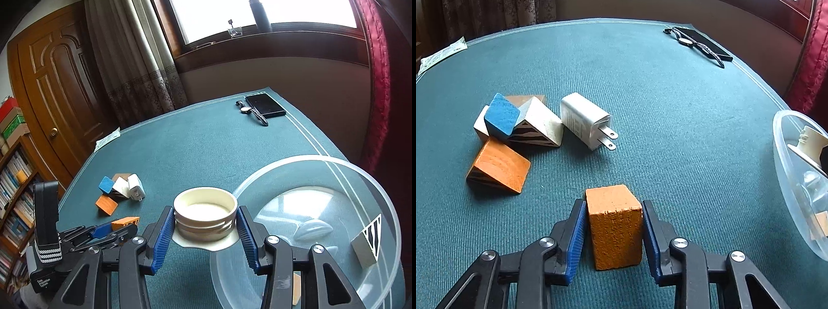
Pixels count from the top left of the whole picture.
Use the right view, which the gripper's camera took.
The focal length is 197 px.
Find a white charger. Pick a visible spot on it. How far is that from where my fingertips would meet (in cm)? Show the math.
Where the fingertips would meet: at (611, 205), depth ≈ 13.1 cm
White charger: at (587, 121), depth ≈ 14.5 cm
Ahead = object depth − fingertip depth = 14.5 − 13.1 = 1.4 cm
Right of the fingertips ≈ -1.8 cm
Down from the fingertips ≈ -5.9 cm
Distance = √(ahead² + right² + down²) = √(1.4² + (-1.8)² + (-5.9)²) = 6.3 cm
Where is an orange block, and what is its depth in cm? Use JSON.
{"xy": [614, 225], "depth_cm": 10.3}
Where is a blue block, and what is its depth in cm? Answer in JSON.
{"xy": [502, 121], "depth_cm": 13.2}
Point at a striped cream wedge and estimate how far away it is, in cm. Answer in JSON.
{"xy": [539, 127], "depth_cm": 14.8}
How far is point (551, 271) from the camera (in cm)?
6.5
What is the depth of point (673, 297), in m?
0.096
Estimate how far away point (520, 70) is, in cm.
24.6
